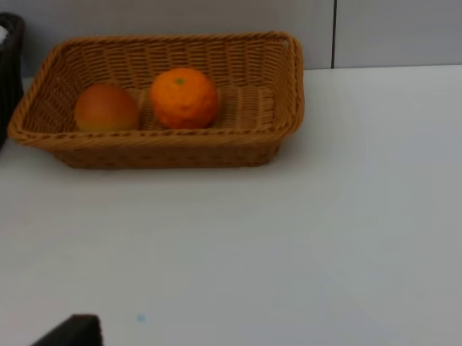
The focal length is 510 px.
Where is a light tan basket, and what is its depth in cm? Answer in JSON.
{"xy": [254, 94], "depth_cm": 65.0}
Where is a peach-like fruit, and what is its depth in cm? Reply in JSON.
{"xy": [105, 109], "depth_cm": 55.1}
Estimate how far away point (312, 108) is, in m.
0.63
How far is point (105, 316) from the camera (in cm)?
43.9
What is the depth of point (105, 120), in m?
0.55
